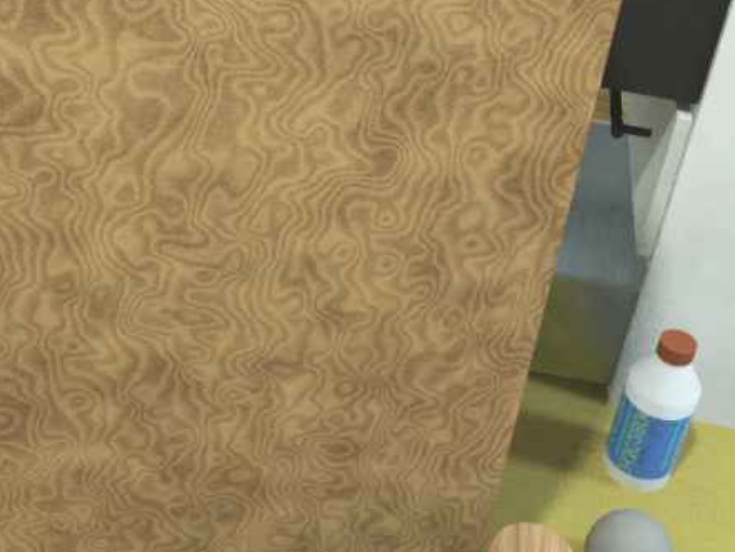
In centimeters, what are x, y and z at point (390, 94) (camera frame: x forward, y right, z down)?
(53.4, 1.1, -8.8)

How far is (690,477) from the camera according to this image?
3.142 ft

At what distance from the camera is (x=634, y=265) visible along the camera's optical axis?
1176 millimetres

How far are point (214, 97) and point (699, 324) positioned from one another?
56.9cm

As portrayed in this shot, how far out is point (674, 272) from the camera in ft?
3.021

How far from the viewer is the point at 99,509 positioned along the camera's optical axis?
0.691 meters

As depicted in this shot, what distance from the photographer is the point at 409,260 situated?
599mm

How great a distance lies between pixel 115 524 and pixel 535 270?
305 mm

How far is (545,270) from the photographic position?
61.4cm

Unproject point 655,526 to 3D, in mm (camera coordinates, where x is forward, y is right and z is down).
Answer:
(828, 215, 186)

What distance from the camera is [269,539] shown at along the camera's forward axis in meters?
0.727

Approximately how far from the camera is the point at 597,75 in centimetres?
54.0
